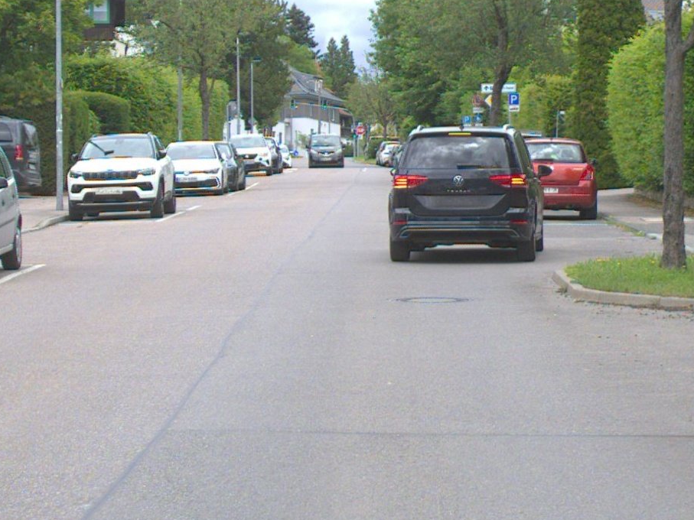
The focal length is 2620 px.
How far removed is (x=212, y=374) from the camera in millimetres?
16755

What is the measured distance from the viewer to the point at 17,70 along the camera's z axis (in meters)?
68.9

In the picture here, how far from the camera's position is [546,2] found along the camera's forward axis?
254 ft

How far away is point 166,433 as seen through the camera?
13601 mm

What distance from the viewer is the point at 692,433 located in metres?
13.9

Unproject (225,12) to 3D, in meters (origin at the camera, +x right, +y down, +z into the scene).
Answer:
(-3.62, -7.30, 77.69)

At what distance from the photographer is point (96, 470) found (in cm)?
1210

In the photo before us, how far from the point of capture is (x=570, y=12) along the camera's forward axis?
78.9m

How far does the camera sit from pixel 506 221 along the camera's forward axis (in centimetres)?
3064

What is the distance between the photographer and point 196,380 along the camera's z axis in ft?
54.0
